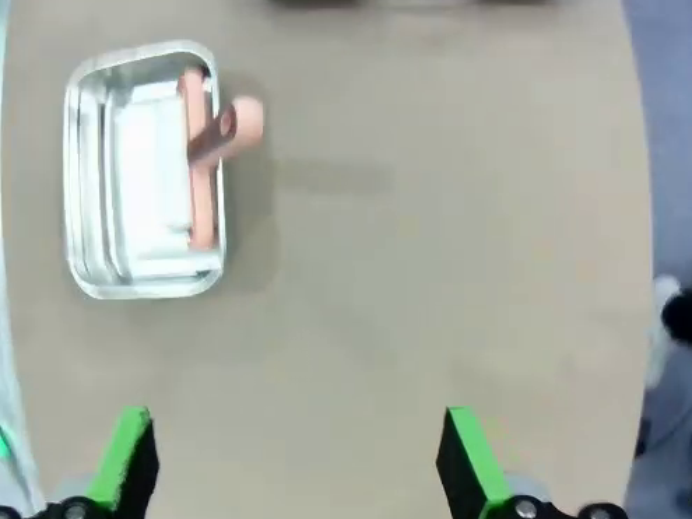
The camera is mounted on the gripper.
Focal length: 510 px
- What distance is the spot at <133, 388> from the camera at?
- Around 412 mm.
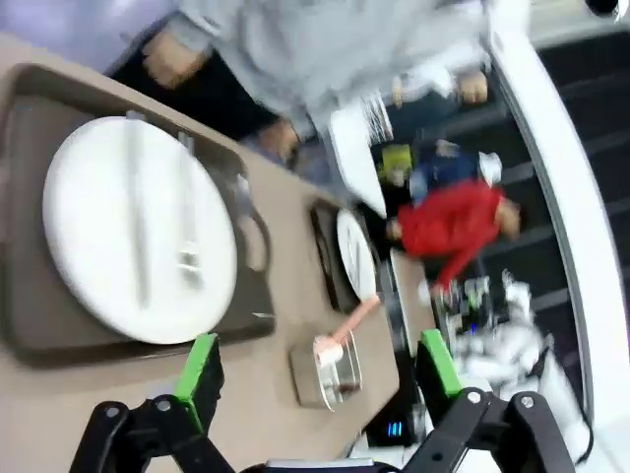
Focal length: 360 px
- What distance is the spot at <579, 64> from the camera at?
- Around 3112 mm.
